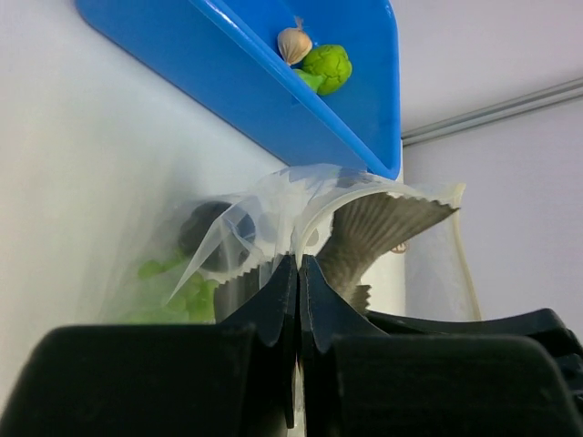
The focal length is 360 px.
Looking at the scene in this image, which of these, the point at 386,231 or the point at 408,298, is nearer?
the point at 386,231

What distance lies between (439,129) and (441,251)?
0.296 meters

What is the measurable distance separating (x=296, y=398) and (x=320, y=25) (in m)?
0.585

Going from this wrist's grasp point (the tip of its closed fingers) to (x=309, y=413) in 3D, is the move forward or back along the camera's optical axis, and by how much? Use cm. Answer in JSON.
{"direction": "back", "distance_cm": 8.1}

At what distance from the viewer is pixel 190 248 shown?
1.104 feet

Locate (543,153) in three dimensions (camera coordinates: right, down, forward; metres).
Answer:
(0.490, -0.130, 0.697)

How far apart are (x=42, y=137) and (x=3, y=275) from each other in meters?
0.099

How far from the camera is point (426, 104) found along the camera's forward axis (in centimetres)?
77.8

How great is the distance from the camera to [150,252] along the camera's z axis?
0.999 ft

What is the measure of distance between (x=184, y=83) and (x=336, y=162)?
0.190 m

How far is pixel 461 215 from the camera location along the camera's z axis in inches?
29.69

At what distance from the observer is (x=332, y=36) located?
0.573 metres

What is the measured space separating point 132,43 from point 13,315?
0.742 ft

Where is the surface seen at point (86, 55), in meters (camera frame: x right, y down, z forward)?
(-0.171, -0.133, 0.288)

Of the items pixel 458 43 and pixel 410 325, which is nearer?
pixel 410 325

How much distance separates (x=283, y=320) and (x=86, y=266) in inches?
9.32

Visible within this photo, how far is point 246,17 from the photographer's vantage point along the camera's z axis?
454 millimetres

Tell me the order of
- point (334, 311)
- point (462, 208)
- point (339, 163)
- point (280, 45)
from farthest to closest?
point (462, 208) → point (280, 45) → point (339, 163) → point (334, 311)

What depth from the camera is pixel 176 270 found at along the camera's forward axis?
0.320 metres

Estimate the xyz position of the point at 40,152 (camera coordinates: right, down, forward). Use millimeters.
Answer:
(-182, -48, 251)

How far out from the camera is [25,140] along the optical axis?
0.244 m

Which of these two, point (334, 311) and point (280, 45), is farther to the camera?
point (280, 45)

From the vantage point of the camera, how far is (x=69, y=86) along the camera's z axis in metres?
0.273

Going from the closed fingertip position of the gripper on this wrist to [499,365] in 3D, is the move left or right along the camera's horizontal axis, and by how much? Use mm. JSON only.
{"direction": "right", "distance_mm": 17}

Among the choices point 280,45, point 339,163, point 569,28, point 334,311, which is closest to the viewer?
point 334,311

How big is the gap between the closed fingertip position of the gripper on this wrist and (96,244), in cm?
19.6

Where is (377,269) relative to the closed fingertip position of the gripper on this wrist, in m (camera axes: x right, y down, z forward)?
(0.148, 0.072, 0.502)
